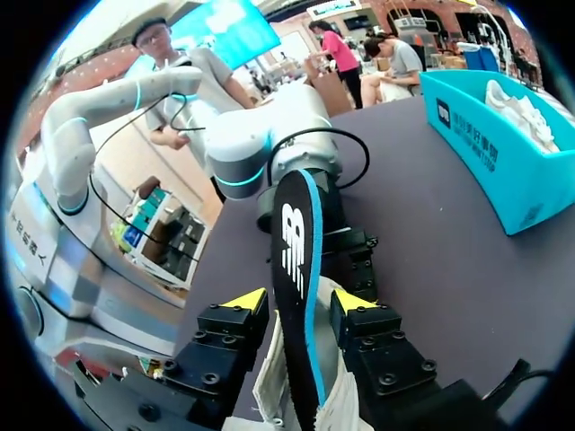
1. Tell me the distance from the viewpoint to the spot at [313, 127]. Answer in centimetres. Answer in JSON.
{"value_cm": 22.8}
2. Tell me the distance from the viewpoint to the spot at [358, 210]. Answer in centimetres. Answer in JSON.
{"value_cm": 31.1}
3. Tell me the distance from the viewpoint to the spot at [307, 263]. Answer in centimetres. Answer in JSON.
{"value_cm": 10.2}
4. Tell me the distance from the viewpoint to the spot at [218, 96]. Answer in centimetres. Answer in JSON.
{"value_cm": 69.1}
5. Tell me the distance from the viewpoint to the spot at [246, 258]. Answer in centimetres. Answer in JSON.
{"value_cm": 37.0}
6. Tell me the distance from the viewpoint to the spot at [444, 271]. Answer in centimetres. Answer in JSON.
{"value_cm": 18.2}
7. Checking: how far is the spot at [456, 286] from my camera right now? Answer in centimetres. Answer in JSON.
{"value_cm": 16.1}
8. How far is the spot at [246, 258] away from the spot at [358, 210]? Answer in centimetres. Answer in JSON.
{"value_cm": 23.6}
